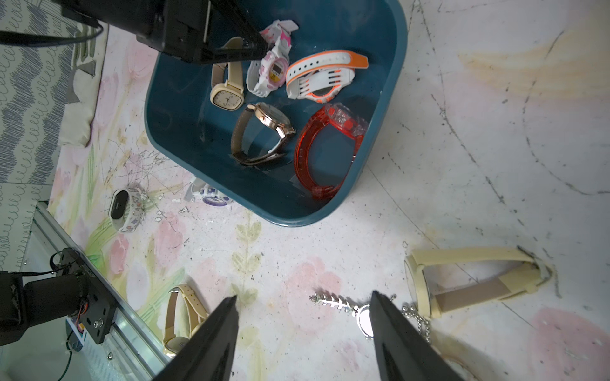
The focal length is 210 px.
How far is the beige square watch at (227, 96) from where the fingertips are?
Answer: 21.6 centimetres
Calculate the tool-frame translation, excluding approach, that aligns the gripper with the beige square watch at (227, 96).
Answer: 8.4 centimetres left and 6.5 centimetres up
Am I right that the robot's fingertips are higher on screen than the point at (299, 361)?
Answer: yes
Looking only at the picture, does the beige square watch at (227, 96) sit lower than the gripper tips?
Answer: no
